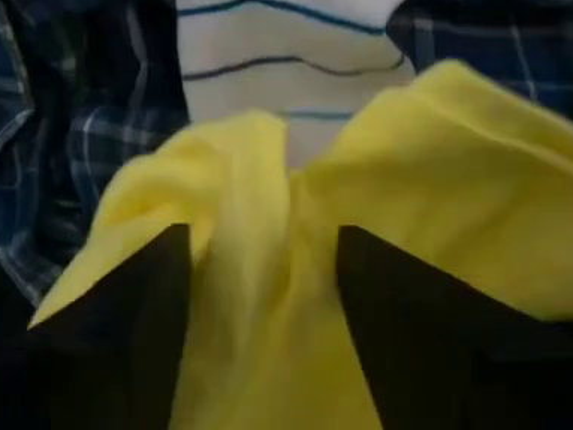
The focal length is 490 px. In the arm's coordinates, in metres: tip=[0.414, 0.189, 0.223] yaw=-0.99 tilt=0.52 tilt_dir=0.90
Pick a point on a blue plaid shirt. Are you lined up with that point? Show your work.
Blue plaid shirt: pixel (39, 86)
Going straight down, the gripper lands at: (267, 250)
Error right in the picture ≈ -0.093 m
Error up in the picture ≈ 0.062 m
Picture right, in the arm's axes = (cos(yaw), sin(yaw)) = (cos(-0.99), sin(-0.99)) = (0.549, -0.836)
Picture up, in the arm's axes = (-sin(yaw), cos(yaw)) = (0.836, 0.549)
Move = error right × picture right + error up × picture up = -0.093 × (0.549, -0.836) + 0.062 × (0.836, 0.549) = (0.001, 0.112) m
New position = tip + move = (0.414, 0.189) + (0.001, 0.112) = (0.415, 0.301) m
Distance to move = √(0.001² + 0.112²) = 0.112 m
Lined up (within 0.02 m)? 0.112 ≥ 0.02, so no
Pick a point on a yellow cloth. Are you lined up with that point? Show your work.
Yellow cloth: pixel (458, 220)
Going straight down, the gripper lands at: (267, 250)
Error right in the picture ≈ 0.043 m
Error up in the picture ≈ 0.007 m
Picture right, in the arm's axes = (cos(yaw), sin(yaw)) = (cos(-0.99), sin(-0.99)) = (0.549, -0.836)
Picture up, in the arm's axes = (-sin(yaw), cos(yaw)) = (0.836, 0.549)
Move = error right × picture right + error up × picture up = 0.043 × (0.549, -0.836) + 0.007 × (0.836, 0.549) = (0.029, -0.032) m
New position = tip + move = (0.414, 0.189) + (0.029, -0.032) = (0.443, 0.157) m
Distance to move = √(0.029² + (-0.032)²) = 0.043 m
Lined up (within 0.02 m)? 0.043 ≥ 0.02, so no
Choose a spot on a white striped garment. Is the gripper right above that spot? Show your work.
White striped garment: pixel (293, 12)
Going straight down, the gripper lands at: (267, 250)
Error right in the picture ≈ 0.007 m
Error up in the picture ≈ 0.069 m
Picture right, in the arm's axes = (cos(yaw), sin(yaw)) = (cos(-0.99), sin(-0.99)) = (0.549, -0.836)
Picture up, in the arm's axes = (-sin(yaw), cos(yaw)) = (0.836, 0.549)
Move = error right × picture right + error up × picture up = 0.007 × (0.549, -0.836) + 0.069 × (0.836, 0.549) = (0.062, 0.032) m
New position = tip + move = (0.414, 0.189) + (0.062, 0.032) = (0.476, 0.221) m
Distance to move = √(0.062² + 0.032²) = 0.070 m
Lined up (within 0.02 m)? 0.070 ≥ 0.02, so no
